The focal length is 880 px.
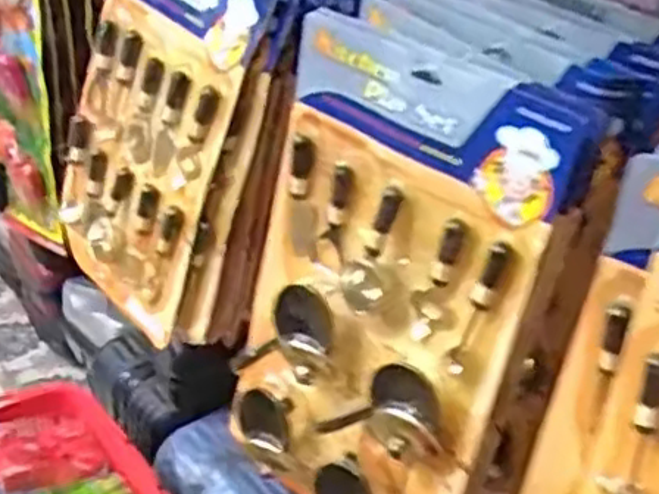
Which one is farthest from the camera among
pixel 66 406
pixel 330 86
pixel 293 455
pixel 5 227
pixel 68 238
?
pixel 5 227

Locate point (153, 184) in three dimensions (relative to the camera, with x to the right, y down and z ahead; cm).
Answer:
(-19.0, -6.8, 94.9)

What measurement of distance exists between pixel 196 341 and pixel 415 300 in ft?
1.155

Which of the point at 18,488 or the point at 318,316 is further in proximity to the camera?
the point at 18,488

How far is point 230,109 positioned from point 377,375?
12.04 inches

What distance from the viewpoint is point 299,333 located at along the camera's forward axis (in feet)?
2.774

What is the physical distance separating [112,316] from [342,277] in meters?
0.884

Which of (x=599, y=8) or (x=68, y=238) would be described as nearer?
(x=599, y=8)

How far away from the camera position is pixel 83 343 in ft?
5.573

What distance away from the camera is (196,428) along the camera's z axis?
1.247 metres

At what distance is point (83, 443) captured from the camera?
1.214 meters

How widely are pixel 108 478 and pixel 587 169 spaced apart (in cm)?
80.1

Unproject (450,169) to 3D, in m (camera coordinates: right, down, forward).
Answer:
(0.100, -0.064, 0.729)

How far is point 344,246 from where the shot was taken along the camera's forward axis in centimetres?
78.2

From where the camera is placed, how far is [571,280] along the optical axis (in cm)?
76.3

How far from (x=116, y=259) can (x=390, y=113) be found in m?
0.433

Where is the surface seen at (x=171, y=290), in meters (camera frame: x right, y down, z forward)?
(-0.176, 0.048, 0.972)

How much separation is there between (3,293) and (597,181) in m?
1.657

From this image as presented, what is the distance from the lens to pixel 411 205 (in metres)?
0.753

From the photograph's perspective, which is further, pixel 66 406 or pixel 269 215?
pixel 66 406

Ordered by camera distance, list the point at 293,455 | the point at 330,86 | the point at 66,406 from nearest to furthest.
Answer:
1. the point at 330,86
2. the point at 293,455
3. the point at 66,406

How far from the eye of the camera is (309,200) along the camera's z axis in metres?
0.825

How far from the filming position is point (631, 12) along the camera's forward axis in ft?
2.665
